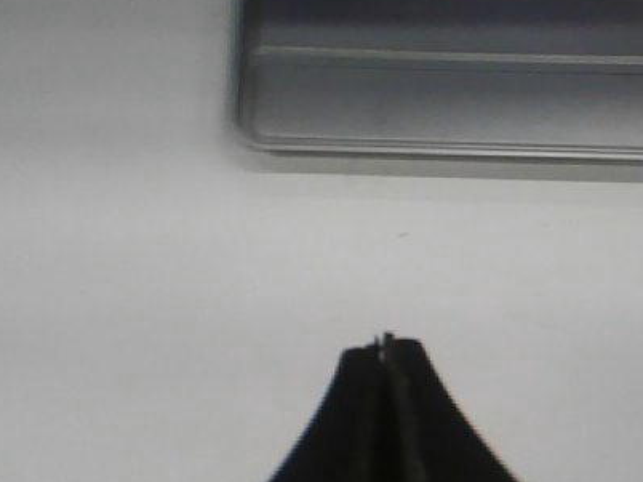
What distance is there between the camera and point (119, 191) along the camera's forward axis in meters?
0.324

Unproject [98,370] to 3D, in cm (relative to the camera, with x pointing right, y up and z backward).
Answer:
(-8.1, -4.7, -29.7)

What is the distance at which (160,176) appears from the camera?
326 millimetres

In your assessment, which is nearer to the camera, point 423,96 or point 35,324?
point 35,324

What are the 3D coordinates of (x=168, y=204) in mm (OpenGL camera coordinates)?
(-61, 15, -321)

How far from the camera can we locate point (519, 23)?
0.346 metres

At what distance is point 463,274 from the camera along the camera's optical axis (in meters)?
0.305

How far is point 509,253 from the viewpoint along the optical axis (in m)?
0.308

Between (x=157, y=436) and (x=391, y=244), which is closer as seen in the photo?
(x=157, y=436)

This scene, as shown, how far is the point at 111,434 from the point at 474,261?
0.483ft

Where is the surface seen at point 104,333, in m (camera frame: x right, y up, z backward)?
(-0.080, -0.034, -0.302)

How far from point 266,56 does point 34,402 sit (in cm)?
16.6

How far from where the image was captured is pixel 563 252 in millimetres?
307

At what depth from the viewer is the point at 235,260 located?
12.25 inches

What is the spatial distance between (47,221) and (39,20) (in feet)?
0.326

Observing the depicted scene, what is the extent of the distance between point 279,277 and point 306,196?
36mm

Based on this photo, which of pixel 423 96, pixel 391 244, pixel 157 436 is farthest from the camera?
pixel 423 96

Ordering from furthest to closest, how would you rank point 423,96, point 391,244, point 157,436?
point 423,96, point 391,244, point 157,436

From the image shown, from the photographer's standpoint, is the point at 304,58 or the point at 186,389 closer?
the point at 186,389

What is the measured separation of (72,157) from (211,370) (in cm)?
10.8

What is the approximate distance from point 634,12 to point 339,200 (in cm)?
16.2

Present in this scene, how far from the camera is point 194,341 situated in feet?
0.985

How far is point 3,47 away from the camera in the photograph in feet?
1.154
